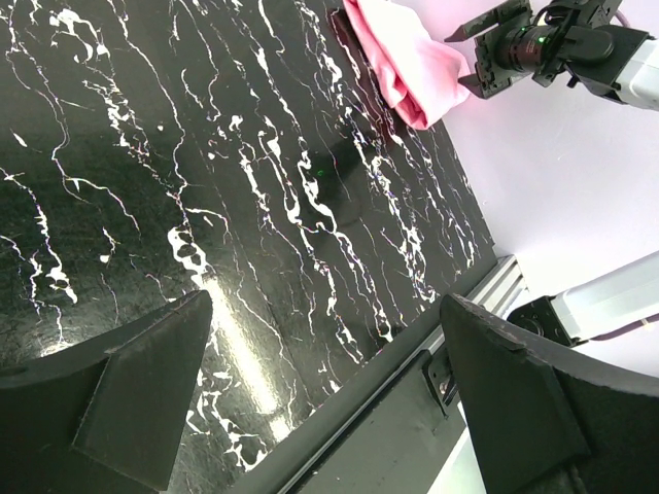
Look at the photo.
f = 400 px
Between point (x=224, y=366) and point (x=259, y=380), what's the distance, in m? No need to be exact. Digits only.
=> 0.04
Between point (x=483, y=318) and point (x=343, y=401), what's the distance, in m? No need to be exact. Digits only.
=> 0.32
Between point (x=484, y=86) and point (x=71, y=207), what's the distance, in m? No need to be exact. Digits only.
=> 0.58
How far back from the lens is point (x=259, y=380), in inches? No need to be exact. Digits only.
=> 14
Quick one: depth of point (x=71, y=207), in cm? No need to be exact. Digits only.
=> 28
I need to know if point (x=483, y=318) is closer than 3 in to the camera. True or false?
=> False.
